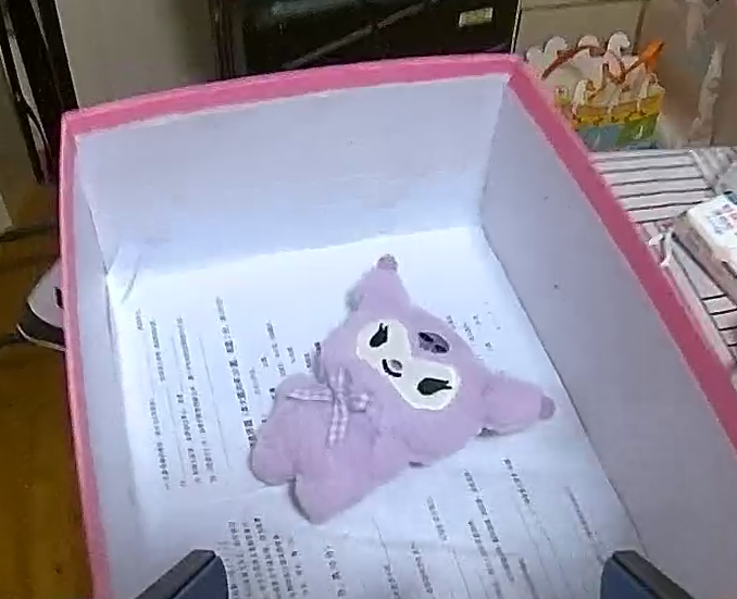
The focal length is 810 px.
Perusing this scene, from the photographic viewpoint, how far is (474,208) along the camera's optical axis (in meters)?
0.426

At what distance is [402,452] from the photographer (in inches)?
12.48

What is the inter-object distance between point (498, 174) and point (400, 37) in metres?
0.575

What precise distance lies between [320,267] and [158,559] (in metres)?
0.170

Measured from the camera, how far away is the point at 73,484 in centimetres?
103.5

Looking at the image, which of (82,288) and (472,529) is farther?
(472,529)

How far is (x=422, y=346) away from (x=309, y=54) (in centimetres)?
63.3

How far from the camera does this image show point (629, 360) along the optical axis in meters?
0.308

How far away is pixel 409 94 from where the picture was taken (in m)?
0.360

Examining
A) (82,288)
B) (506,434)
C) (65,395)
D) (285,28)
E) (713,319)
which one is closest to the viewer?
(82,288)

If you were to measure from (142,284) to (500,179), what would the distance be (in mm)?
185

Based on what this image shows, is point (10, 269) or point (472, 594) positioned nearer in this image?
point (472, 594)

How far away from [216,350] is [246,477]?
0.069 metres

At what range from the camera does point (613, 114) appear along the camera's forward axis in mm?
1288

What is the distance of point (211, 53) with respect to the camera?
108.6 cm

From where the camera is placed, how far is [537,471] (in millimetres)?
342

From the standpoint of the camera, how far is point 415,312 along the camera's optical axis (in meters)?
0.362

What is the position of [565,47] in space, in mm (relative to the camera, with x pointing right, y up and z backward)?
(331, 436, -1318)

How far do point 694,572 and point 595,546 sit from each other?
4.9 centimetres

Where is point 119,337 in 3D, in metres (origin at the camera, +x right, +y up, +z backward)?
(-0.119, -0.017, -0.374)

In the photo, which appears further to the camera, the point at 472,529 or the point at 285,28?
the point at 285,28

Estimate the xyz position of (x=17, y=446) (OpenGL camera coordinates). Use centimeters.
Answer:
(-50.2, -20.0, -107.0)

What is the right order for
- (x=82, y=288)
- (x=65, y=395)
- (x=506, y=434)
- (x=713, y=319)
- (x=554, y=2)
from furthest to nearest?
(x=554, y=2)
(x=65, y=395)
(x=713, y=319)
(x=506, y=434)
(x=82, y=288)
